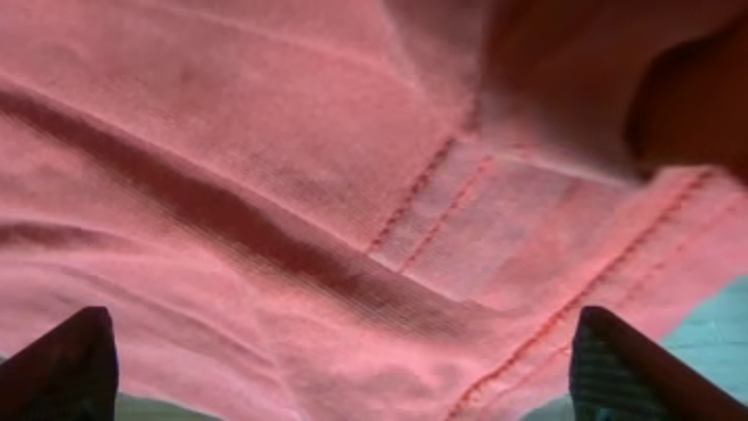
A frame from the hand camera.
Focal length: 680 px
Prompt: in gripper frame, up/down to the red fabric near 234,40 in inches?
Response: up: 1.5 inches

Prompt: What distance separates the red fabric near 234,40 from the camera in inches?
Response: roughly 4.2 inches

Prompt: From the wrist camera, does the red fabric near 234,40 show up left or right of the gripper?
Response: left

